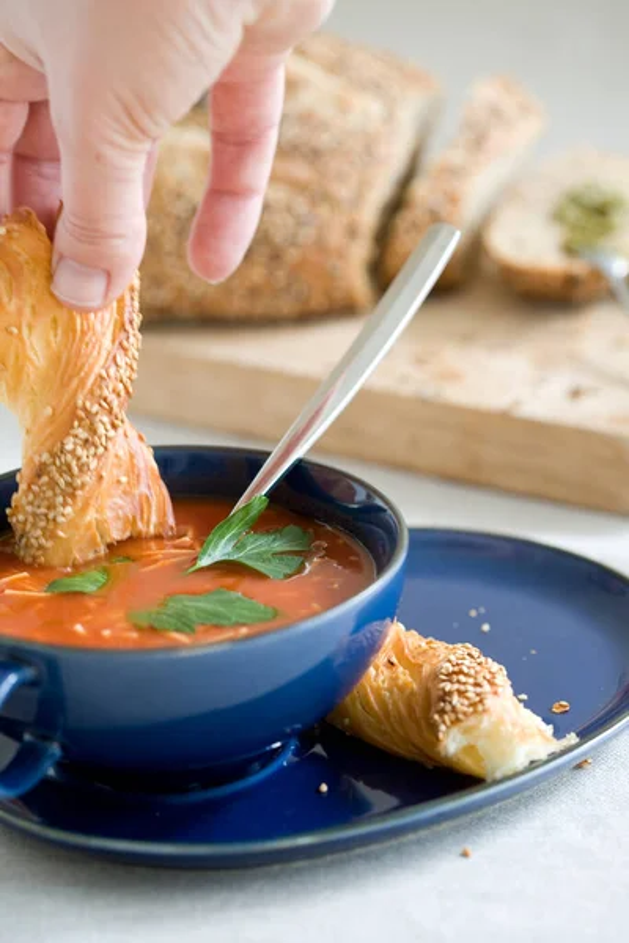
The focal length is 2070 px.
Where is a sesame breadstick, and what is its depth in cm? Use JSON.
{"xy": [445, 708], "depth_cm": 59.8}
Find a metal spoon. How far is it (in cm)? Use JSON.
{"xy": [360, 355], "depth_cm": 66.7}
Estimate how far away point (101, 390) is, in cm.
62.8
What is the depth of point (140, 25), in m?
0.537
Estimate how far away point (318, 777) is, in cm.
59.9
